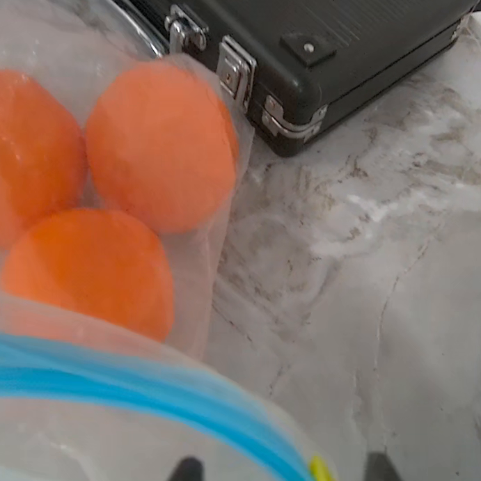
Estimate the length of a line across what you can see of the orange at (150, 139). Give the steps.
True size ~ 7.4 cm
Edge pixels: (92, 110), (235, 183)
Apparent size = sqrt((235 - 92)**2 + (183 - 110)**2) = 161 px
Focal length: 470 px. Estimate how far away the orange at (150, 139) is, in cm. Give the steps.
Depth = focal length * true size / apparent size = 470 * 7.4 / 161 = 21.6 cm
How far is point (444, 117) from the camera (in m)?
0.361
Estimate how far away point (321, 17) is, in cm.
29.1
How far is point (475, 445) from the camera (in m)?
0.242
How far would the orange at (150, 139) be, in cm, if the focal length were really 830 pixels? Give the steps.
Depth = focal length * true size / apparent size = 830 * 7.4 / 161 = 38.1 cm
